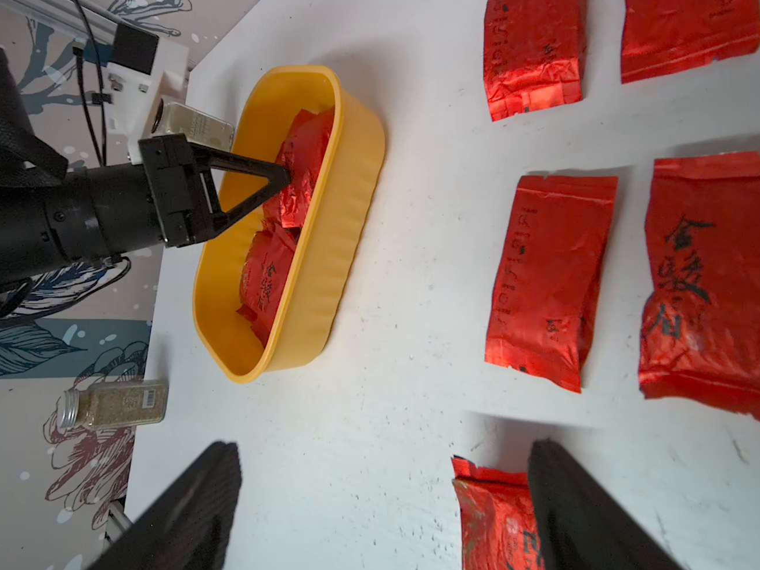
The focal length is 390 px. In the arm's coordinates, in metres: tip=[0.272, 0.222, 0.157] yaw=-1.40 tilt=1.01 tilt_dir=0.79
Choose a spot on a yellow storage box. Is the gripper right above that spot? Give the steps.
Yellow storage box: pixel (335, 254)
Where the gripper would land: (580, 413)
Error right in the image ≈ -0.158 m
Error up in the image ≈ 0.099 m
Image right, in the arm's axes = (cos(yaw), sin(yaw)) = (cos(-1.40), sin(-1.40)) = (0.170, -0.985)
Image up, in the arm's axes = (-sin(yaw), cos(yaw)) = (0.985, 0.170)
Move = error right * image right + error up * image up = -0.158 * (0.170, -0.985) + 0.099 * (0.985, 0.170) = (0.071, 0.172) m
Goal = tip + move = (0.272, 0.222) + (0.071, 0.172) = (0.343, 0.394) m
Distance to move = sqrt(0.071^2 + 0.172^2) = 0.186 m
Lined up (within 0.02 m)? 0.186 >= 0.02, so no
